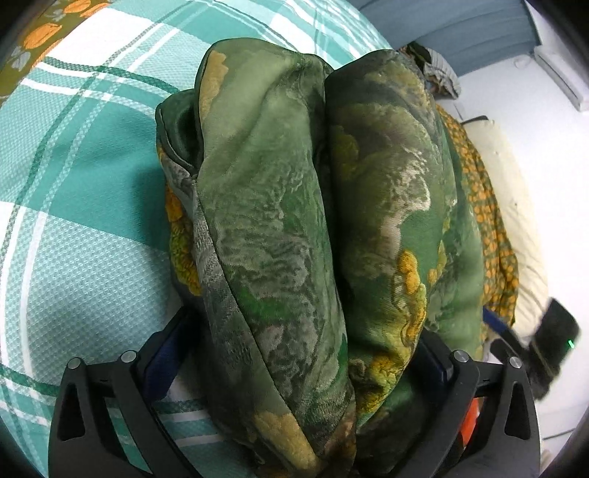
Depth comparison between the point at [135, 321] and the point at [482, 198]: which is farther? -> The point at [482, 198], it's more distant.
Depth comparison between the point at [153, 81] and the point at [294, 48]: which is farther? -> The point at [294, 48], it's more distant.
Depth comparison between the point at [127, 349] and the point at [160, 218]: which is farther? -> The point at [160, 218], it's more distant.
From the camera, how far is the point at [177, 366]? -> Roughly 0.08 m.
